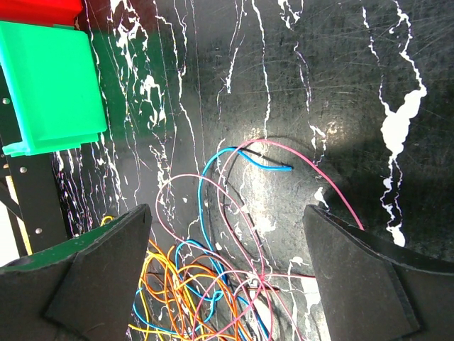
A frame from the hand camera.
Is the green bin at x=46, y=62's pixel x-coordinate greater than half the image width? Format: JSON Answer: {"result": "no"}
To bring the green bin at x=46, y=62 to the middle of the view, should the image content be dragged left or right? Format: JSON Answer: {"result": "right"}
If you guide a person facing the camera toward the red plastic bin at x=35, y=12 by clock directions, with 12 straight ahead, is it closer to 3 o'clock or 9 o'clock? Format: JSON Answer: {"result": "3 o'clock"}
